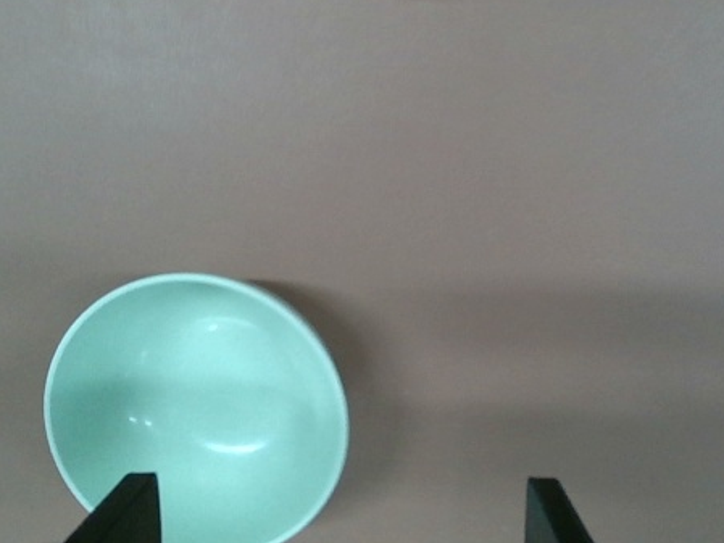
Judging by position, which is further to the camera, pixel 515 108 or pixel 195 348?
pixel 195 348

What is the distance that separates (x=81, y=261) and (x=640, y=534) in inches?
12.94

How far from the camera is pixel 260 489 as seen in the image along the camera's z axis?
318 millimetres

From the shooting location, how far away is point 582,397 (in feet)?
1.040

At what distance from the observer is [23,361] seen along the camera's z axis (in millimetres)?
340

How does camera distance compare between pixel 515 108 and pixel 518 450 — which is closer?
pixel 515 108

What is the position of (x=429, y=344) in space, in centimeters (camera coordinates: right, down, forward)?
(3.5, 3.7, 31.9)

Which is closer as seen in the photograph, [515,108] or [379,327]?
[515,108]

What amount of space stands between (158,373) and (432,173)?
17.2 centimetres

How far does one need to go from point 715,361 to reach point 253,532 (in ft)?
0.799

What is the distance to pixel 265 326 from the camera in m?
0.317

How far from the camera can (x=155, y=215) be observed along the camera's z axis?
0.319m

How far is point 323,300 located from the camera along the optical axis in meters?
0.320

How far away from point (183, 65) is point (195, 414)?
0.178m

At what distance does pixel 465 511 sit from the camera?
13.16 inches

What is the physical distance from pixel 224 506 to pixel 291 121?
0.194 meters

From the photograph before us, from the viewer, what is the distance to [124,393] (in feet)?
1.044

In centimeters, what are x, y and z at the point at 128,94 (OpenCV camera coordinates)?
(-11.4, -8.7, 30.8)

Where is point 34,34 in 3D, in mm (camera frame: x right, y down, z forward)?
(-159, -115, 306)

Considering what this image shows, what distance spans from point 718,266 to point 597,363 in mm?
76

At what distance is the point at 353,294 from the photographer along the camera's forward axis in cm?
31.8
